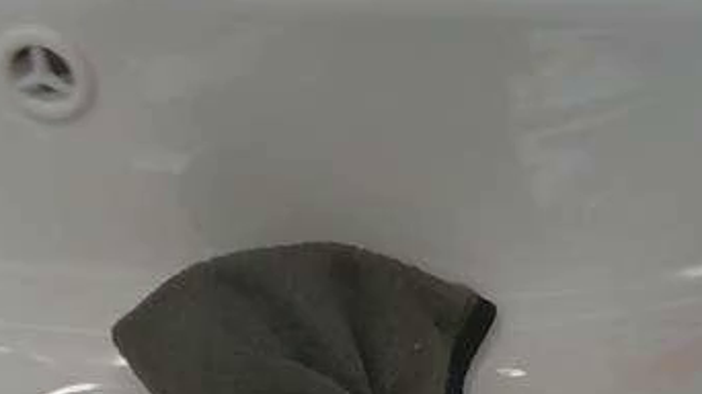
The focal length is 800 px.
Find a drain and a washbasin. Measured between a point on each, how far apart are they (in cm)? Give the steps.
Drain: at (50, 85), depth ~ 20.7 cm
Washbasin: at (602, 68), depth ~ 19.8 cm
Difference in the image plane ~ 14.0 cm
Depth difference = 20.7 - 19.8 = 0.9 cm
Straight-line distance = sqrt(difference in the image plane**2 + depth difference**2) = sqrt(14.0**2 + 0.9**2) = 14.0 cm
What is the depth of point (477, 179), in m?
0.216
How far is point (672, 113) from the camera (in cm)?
20.3
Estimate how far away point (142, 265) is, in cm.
24.0
